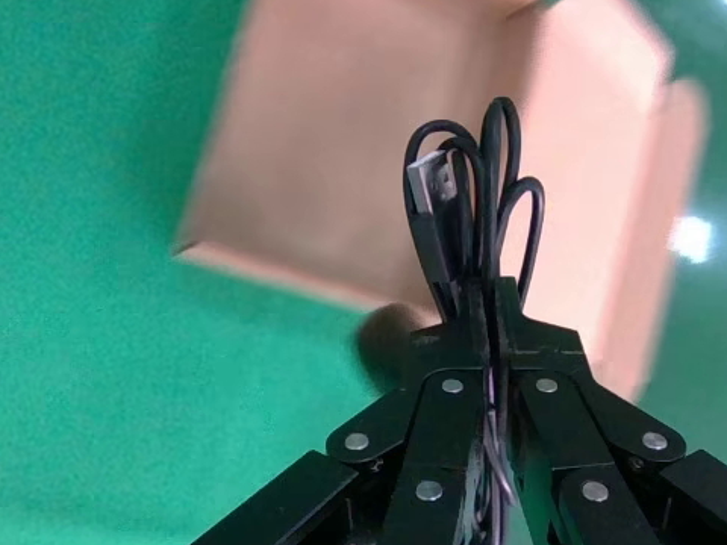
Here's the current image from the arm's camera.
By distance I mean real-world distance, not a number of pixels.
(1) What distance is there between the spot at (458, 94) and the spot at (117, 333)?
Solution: About 275 mm.
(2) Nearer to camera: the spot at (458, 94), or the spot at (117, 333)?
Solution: The spot at (117, 333).
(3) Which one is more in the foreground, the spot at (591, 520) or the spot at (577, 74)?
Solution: The spot at (591, 520).
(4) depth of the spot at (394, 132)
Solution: About 458 mm.
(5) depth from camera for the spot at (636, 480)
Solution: About 94 mm.
